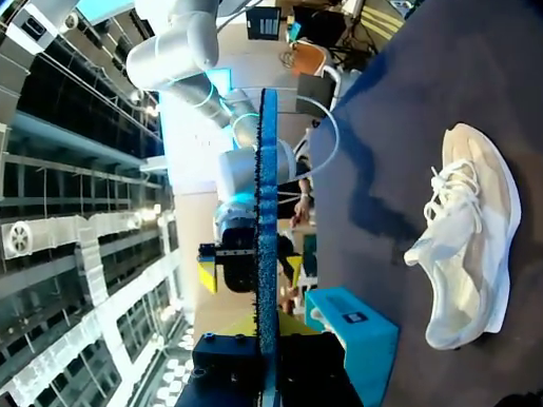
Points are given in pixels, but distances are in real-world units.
* **pixel (128, 178) to pixel (95, 185) dist:** 4.2 feet
* **pixel (246, 214) to pixel (133, 209) dist:** 21.9 feet
* **pixel (92, 247) to pixel (298, 140) dist:** 14.6 feet
* **pixel (329, 79) distance from viewpoint:** 4.5 feet
* **viewer distance to pixel (246, 214):** 1.4 feet
* **pixel (95, 185) camera range:** 13.9 feet
* **viewer distance to pixel (92, 247):** 11.5 feet
* **pixel (298, 140) distance from viewpoint:** 7.5 feet
